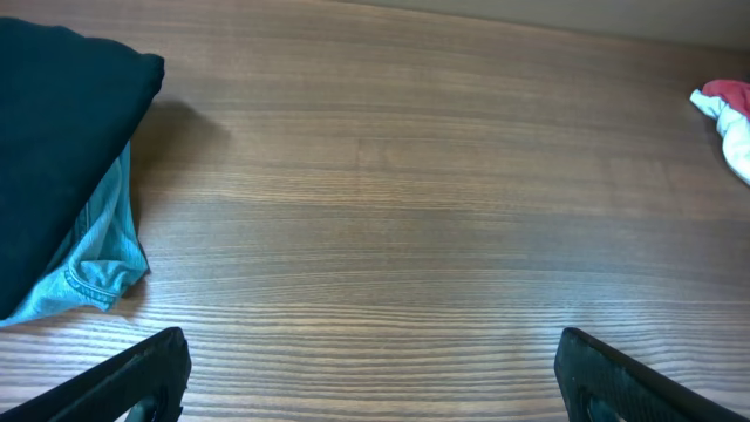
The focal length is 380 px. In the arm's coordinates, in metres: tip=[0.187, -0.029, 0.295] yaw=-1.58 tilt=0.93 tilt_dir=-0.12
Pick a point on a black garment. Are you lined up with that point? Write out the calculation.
Black garment: pixel (79, 82)
Spot straight below the gripper: (322, 389)
Error right in the picture ≈ -0.254 m
Error up in the picture ≈ 0.256 m
Picture right, in the arm's axes = (cos(yaw), sin(yaw)) = (cos(-1.58), sin(-1.58)) = (-0.009, -1.000)
Picture up, in the arm's axes = (-sin(yaw), cos(yaw)) = (1.000, -0.009)
Move = error right · picture right + error up · picture up = -0.254 · (-0.009, -1.000) + 0.256 · (1.000, -0.009) = (0.258, 0.252) m
Goal = tip + move = (0.187, -0.029) + (0.258, 0.252) = (0.445, 0.223) m
Length of the move = √(0.258² + 0.252²) = 0.361 m
Lined up (within 0.02 m)? 0.361 ≥ 0.02, so no
